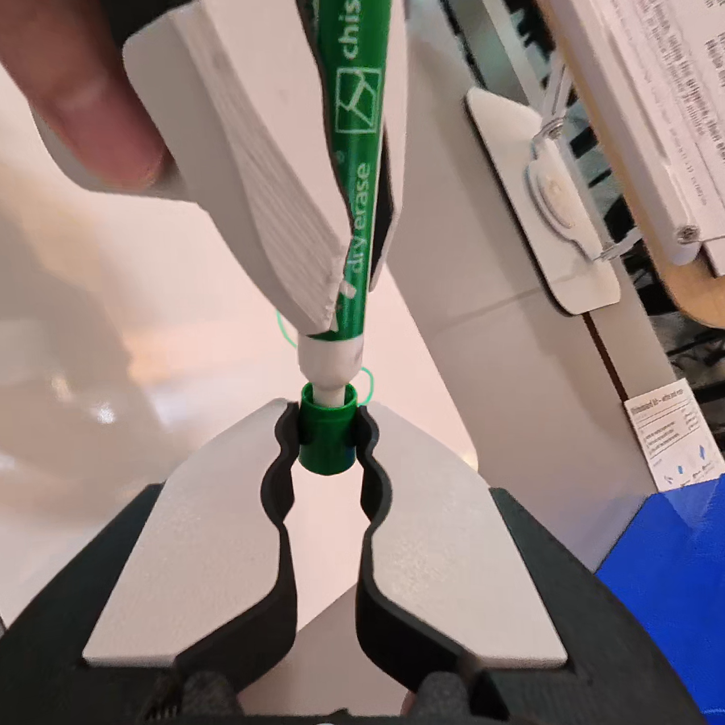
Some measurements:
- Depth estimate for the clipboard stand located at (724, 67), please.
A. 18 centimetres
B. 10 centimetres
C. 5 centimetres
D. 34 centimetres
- D
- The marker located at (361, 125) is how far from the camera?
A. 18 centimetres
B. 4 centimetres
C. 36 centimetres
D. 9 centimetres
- D
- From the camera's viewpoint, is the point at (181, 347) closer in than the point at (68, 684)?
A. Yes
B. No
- B
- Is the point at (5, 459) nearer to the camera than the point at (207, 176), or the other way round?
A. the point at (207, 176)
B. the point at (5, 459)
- A
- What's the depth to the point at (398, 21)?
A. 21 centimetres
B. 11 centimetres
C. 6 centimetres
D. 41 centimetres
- B
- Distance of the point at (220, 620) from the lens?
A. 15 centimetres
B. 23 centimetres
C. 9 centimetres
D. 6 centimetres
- D
